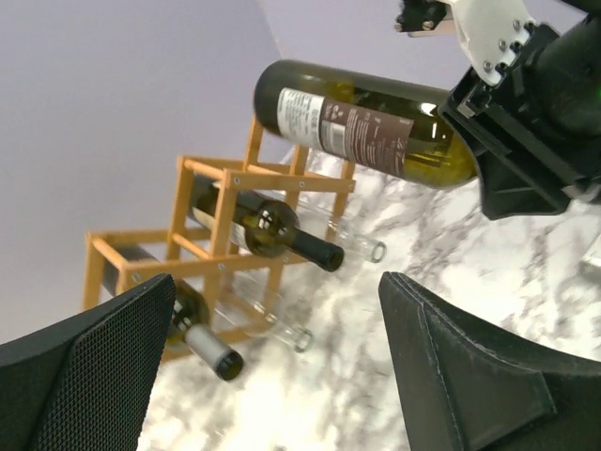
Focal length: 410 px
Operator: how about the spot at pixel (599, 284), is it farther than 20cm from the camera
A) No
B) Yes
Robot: B)
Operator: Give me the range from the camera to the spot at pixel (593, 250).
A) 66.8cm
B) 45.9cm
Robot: B)
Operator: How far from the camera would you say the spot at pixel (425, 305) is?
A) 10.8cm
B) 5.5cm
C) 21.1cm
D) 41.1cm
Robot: A)
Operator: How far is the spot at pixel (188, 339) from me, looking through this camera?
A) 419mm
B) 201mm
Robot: A)
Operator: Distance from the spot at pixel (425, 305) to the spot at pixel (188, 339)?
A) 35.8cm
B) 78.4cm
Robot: A)
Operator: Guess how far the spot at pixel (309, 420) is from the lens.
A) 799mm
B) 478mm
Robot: B)
